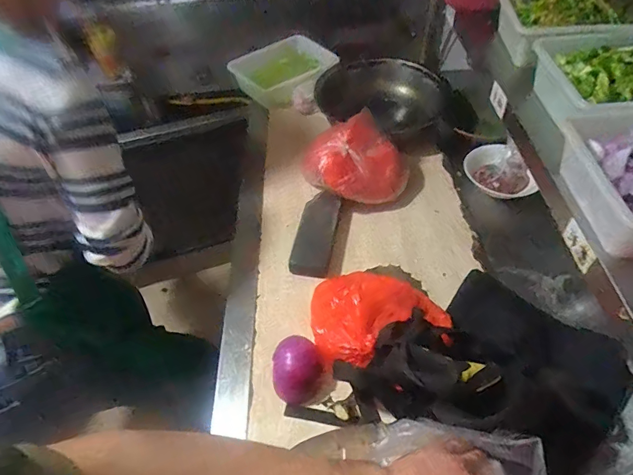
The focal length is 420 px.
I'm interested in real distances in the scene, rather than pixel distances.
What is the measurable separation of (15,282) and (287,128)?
71.6cm

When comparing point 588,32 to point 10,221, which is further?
point 588,32

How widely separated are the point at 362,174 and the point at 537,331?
1.408 ft

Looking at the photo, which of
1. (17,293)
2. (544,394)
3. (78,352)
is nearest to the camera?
(544,394)

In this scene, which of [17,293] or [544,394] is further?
[17,293]

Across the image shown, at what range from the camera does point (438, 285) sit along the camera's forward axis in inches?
31.05

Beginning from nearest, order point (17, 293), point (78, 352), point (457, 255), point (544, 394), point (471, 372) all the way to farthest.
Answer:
point (471, 372), point (544, 394), point (17, 293), point (78, 352), point (457, 255)

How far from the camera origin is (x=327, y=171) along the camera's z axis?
0.85 m

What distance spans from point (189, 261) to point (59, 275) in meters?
1.02

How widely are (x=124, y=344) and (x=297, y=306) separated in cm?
34.1

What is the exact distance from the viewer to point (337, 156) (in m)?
0.83

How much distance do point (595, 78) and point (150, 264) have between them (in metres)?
1.54

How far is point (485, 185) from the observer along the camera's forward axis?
3.053ft

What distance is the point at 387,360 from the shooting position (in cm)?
58.2

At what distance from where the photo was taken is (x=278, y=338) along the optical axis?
0.74 metres

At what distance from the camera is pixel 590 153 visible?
0.53 meters

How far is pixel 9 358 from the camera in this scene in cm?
66.1

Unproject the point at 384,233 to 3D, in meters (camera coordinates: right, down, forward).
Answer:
(0.140, -0.008, 0.872)

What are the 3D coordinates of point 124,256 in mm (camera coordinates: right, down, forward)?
(-314, 30, 684)

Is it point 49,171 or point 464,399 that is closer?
point 464,399

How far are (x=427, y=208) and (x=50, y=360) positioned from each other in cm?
75.6

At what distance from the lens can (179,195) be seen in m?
1.43

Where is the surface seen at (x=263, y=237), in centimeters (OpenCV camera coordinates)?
(-11.3, 0.1, 89.9)
